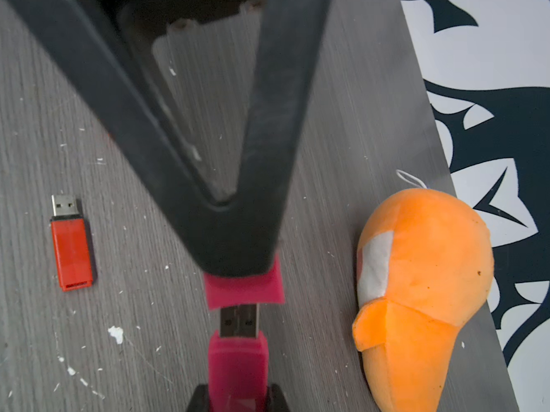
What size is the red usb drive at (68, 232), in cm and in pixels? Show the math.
Physical span ≈ 5.4 cm
Endpoints: (63, 195), (77, 288)
Span in the image = √((77 − 63)² + (288 − 195)²) = 94 px
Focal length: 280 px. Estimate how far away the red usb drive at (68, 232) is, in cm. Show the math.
Depth = focal length × physical span ÷ span in the image = 280 × 5.4 ÷ 94 = 16.1 cm
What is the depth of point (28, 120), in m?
0.172
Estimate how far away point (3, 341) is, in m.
0.145
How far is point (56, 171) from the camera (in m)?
0.174
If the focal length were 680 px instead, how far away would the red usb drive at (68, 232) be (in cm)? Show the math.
Depth = focal length × physical span ÷ span in the image = 680 × 5.4 ÷ 94 = 39.1 cm
